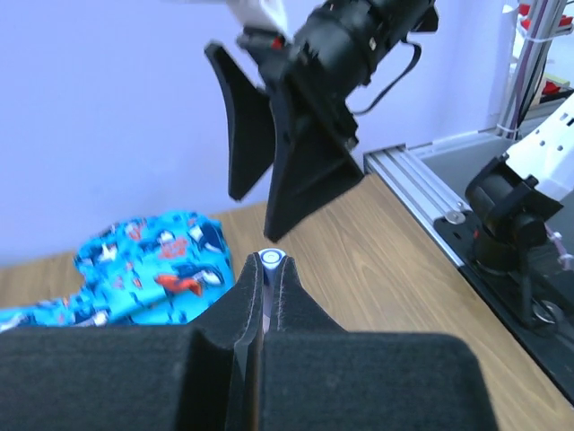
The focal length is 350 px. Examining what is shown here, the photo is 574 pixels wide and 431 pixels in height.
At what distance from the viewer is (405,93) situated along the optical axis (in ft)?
2.12

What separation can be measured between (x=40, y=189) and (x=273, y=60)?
54.1 cm

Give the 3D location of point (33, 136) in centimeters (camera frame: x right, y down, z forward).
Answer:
(-37.6, -12.3, 51.0)

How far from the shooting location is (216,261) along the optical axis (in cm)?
48.2

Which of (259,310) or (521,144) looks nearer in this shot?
(259,310)

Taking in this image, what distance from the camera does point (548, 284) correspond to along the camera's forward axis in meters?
0.44

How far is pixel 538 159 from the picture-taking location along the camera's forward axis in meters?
0.36

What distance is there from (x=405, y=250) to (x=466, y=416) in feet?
1.69

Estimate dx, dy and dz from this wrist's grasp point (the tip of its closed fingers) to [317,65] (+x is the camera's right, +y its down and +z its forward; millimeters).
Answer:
(22, -108, 54)

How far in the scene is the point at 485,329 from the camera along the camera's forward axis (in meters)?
0.41

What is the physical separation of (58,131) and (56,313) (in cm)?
26.4

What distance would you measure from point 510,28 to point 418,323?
1.871 ft

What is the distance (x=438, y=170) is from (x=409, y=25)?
1.508ft

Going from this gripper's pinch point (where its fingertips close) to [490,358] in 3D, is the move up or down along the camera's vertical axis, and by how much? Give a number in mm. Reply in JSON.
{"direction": "down", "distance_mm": 136}

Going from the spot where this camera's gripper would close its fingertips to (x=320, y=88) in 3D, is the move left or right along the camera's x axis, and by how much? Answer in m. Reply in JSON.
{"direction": "right", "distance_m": 0.024}

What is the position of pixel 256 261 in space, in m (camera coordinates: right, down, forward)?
(-0.013, 0.016, 0.135)

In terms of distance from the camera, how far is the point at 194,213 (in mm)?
556

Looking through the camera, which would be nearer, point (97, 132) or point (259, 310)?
point (259, 310)

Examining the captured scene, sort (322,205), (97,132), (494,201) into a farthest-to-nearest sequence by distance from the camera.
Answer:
1. (97,132)
2. (494,201)
3. (322,205)

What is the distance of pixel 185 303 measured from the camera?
447 millimetres

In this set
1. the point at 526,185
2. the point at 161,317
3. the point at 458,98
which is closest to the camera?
the point at 526,185

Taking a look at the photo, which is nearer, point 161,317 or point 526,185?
point 526,185

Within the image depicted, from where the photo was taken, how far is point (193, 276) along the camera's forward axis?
454 millimetres

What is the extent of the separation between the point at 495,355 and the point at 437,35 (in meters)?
0.52

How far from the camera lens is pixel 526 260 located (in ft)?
1.34

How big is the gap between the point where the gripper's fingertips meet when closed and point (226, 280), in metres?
0.33

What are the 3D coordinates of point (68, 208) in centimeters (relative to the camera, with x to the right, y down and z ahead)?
(-37.7, -1.9, 59.4)
